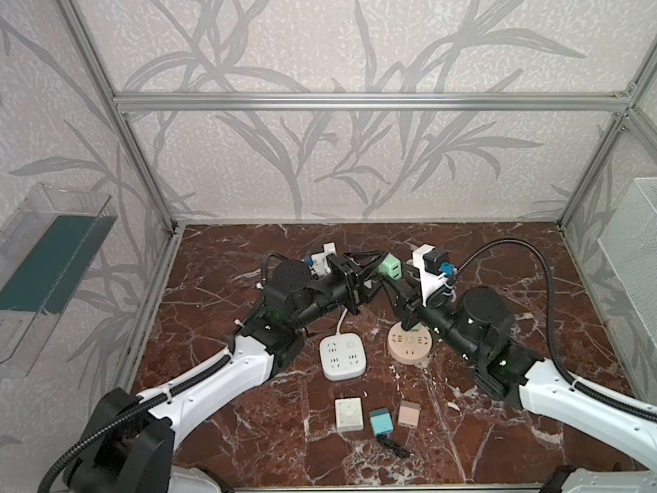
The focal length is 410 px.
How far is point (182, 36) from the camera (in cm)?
87.1
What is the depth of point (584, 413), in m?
0.506
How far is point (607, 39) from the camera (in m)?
0.884
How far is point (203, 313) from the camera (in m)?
1.038
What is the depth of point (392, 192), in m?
1.213
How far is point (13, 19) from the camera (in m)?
0.708
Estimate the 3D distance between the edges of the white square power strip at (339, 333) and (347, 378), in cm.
10.4
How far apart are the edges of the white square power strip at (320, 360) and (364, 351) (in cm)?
10.0
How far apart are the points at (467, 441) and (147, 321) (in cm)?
80.8
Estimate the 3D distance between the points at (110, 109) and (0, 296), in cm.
49.8
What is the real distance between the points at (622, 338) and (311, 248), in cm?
83.6
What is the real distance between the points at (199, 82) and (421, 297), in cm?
72.2
